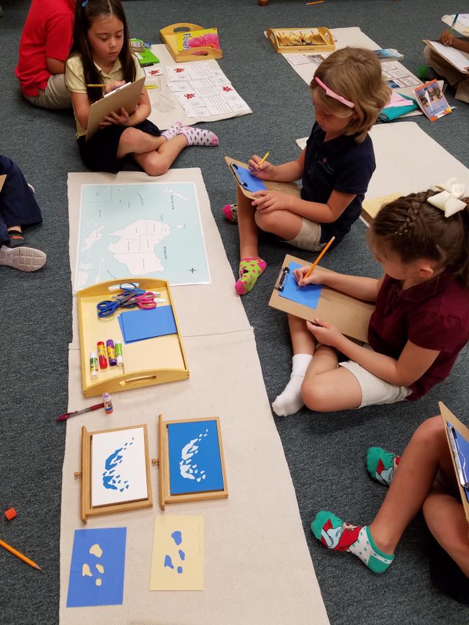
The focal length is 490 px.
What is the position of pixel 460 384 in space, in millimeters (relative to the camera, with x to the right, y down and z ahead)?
(573, 182, 1234)

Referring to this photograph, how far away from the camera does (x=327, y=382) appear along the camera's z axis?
1.08m

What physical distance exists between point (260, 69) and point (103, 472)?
6.57 ft

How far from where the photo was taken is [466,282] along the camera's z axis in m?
0.89

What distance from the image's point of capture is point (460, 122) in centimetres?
215

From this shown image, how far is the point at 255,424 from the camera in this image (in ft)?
3.62

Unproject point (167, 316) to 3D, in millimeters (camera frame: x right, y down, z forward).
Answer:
(-171, 11, 1237)

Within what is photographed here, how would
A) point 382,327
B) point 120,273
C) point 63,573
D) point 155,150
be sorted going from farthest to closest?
point 155,150 → point 120,273 → point 382,327 → point 63,573

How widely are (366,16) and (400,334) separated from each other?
2501mm

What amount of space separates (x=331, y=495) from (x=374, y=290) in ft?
1.68

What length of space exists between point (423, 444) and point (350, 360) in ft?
1.02

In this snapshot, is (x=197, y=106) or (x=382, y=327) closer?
(x=382, y=327)

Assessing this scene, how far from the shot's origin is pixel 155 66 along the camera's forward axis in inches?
86.6

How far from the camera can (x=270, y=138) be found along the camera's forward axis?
1.92 meters

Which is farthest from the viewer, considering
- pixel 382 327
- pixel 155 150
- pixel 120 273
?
pixel 155 150

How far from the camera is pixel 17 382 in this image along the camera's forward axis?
115cm

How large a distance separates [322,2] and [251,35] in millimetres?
670

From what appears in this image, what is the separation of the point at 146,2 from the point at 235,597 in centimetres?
292

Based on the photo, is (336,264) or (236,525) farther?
(336,264)

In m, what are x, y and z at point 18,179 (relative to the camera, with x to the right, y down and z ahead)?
(-0.63, -0.39, 1.42)

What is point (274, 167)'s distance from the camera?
1484 millimetres

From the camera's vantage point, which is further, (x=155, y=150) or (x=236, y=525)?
(x=155, y=150)

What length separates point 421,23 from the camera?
2779 millimetres
